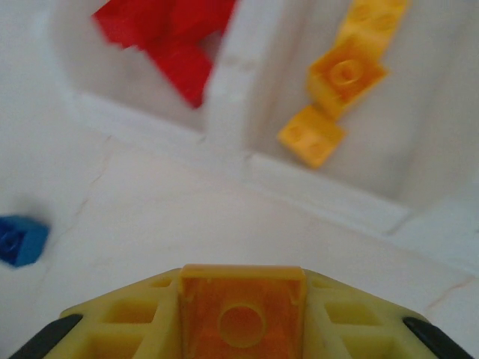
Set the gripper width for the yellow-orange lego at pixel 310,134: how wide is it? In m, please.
about 0.031m

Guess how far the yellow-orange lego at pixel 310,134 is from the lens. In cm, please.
about 17.7cm

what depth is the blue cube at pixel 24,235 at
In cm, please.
about 22.1cm

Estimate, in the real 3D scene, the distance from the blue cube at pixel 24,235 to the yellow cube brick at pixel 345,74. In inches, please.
about 9.9in

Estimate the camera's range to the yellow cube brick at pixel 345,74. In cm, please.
about 16.4cm

